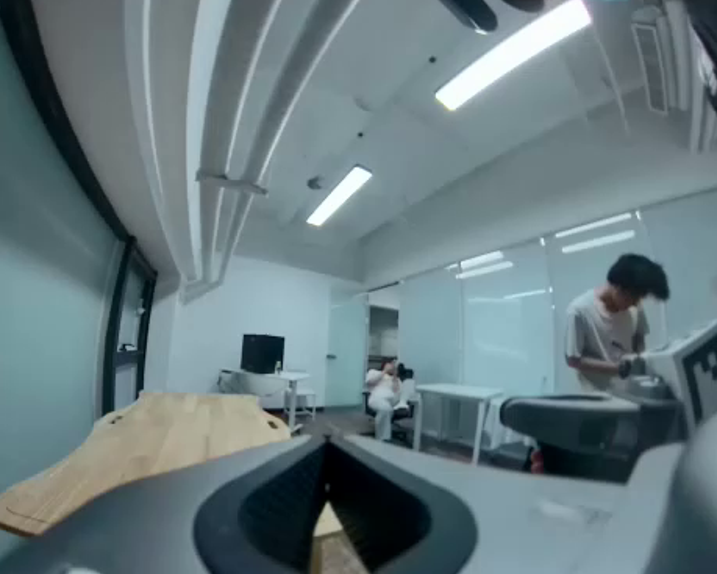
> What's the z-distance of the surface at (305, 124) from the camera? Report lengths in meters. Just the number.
2.44
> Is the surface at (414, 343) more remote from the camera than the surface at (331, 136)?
Yes
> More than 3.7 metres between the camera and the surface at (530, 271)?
No
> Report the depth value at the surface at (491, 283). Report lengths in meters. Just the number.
3.05
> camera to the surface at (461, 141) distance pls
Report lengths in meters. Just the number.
2.80
